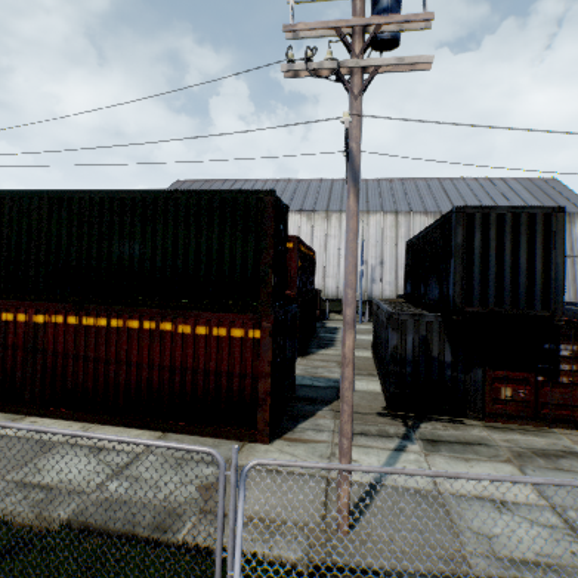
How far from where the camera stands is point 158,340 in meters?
11.6

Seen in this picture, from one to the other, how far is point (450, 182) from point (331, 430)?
5252cm

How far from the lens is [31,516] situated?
24.5 feet

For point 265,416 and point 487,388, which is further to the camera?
point 487,388

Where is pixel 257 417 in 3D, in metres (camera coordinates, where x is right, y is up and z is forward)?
(-0.78, -2.98, 11.31)

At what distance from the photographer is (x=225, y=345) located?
11.4 meters

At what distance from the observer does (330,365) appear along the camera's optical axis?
22155 mm

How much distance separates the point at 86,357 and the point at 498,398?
11.5m

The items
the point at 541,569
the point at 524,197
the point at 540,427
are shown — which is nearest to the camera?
the point at 541,569

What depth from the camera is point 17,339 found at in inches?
479

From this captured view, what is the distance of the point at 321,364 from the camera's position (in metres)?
22.4

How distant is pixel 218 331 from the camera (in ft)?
37.6

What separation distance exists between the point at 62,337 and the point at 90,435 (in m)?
8.06

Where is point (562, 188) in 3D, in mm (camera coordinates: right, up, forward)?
(30181, 11457, 55327)

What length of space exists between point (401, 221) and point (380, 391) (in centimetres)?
3532

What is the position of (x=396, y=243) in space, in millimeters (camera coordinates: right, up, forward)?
(10887, 4903, 49813)

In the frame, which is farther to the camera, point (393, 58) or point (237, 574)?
point (393, 58)

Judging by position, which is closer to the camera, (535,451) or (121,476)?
(121,476)

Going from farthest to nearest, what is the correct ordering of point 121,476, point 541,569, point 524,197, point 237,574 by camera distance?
point 524,197, point 121,476, point 541,569, point 237,574

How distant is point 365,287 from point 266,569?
4330 centimetres

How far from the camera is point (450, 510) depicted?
8.76 metres

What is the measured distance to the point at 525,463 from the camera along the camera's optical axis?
448 inches

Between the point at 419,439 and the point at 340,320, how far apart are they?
124 feet
